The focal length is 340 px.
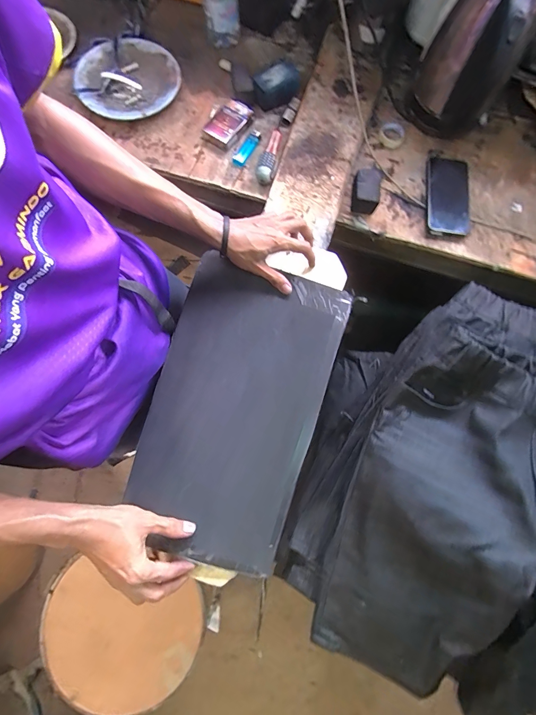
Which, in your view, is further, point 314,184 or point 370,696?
point 370,696

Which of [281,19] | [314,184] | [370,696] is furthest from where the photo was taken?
[370,696]

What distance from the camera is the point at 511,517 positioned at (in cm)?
44.0

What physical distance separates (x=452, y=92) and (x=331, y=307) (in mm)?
489

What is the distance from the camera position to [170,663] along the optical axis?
2.621ft

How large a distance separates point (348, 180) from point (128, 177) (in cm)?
38.8

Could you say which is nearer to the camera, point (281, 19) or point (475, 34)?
point (475, 34)

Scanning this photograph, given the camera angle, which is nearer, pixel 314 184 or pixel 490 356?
pixel 490 356

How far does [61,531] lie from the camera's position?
37.6 centimetres

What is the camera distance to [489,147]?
0.608 m

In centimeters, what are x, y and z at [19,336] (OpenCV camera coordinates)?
(-18.4, -1.6, 25.2)

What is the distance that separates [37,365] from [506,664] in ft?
2.183

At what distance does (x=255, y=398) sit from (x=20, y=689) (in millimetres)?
1431

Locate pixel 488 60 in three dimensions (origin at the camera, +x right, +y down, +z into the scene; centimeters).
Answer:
(35.1, -47.2, 50.2)

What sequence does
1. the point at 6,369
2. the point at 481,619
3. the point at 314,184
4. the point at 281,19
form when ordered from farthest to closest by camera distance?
the point at 281,19, the point at 314,184, the point at 481,619, the point at 6,369

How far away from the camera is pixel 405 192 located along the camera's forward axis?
1.959 ft

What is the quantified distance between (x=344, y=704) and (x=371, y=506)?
3.616 ft

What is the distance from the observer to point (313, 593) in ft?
1.903

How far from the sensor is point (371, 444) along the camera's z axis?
0.534 metres

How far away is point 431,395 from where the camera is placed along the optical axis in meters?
0.519

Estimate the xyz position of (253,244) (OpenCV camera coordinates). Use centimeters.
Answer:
(-2.1, -16.6, 48.3)

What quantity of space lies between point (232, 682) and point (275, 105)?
1.668 metres

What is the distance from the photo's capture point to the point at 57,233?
11.52 inches
